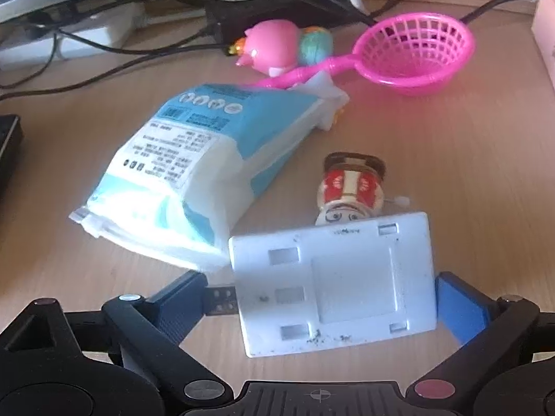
<question>First claim: the tissue pack is closer to the camera than the pink pig toy. Second claim: the pink pig toy is closer to the camera than the tissue pack. Which should be accepted, the first claim or the second claim?</question>
<answer>the first claim</answer>
<question>To start with the rightmost of the two items in the image, which should the arm pick up, the white power adapter or the tissue pack?</question>
<answer>the white power adapter</answer>
<question>If paint floods the photo upward from the bottom, does the tissue pack stay clear of it longer than the white power adapter?</question>
<answer>yes</answer>
<question>After a left-right flip of the image, is the white power adapter to the left or right of the tissue pack?</question>
<answer>left</answer>
<question>If you spun the picture half a turn, which of the white power adapter or the tissue pack would sit higher in the frame?</question>
<answer>the white power adapter</answer>
